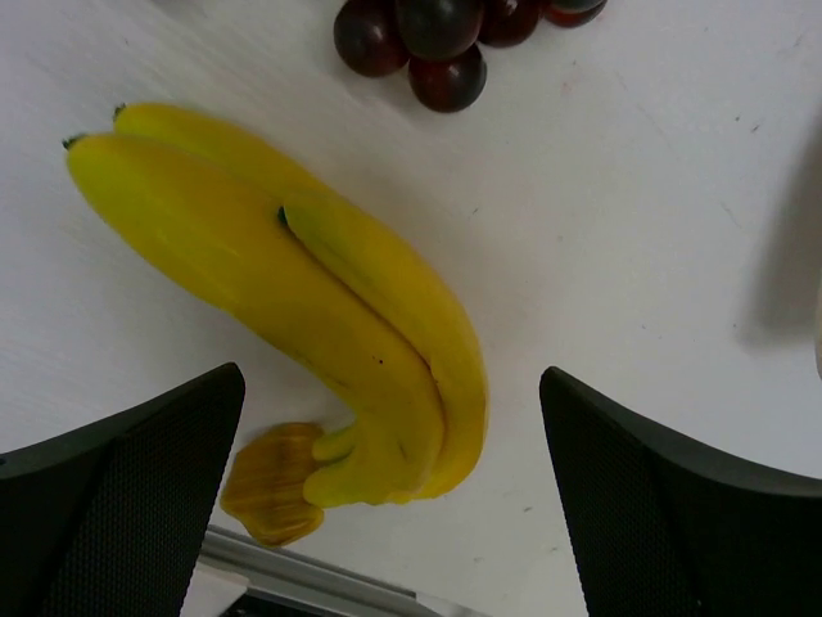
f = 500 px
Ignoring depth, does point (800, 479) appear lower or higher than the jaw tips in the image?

Lower.

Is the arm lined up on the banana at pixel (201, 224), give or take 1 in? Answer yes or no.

No.

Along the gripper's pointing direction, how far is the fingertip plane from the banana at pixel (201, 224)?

Roughly 1.5 cm.

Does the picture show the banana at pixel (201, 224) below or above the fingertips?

Above.

